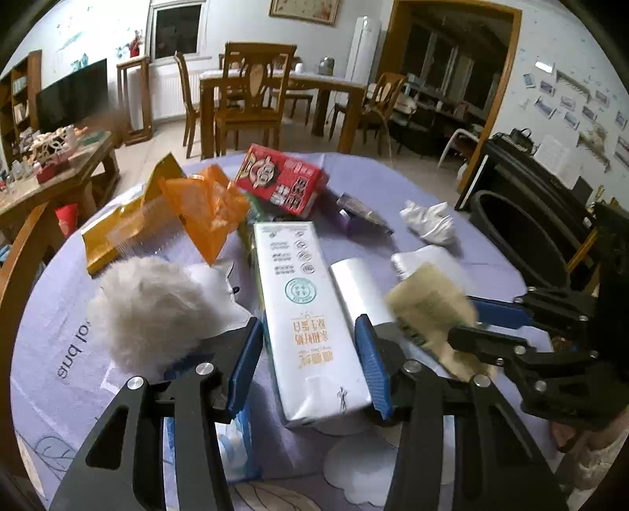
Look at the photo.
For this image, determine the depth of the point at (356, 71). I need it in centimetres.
252.7 cm
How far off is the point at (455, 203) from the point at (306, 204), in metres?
2.374 m
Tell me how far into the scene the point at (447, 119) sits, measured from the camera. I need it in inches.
108.1 in
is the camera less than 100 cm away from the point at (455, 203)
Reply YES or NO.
NO
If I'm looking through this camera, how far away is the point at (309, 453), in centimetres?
10.2 cm
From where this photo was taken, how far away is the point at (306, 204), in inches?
8.1 in
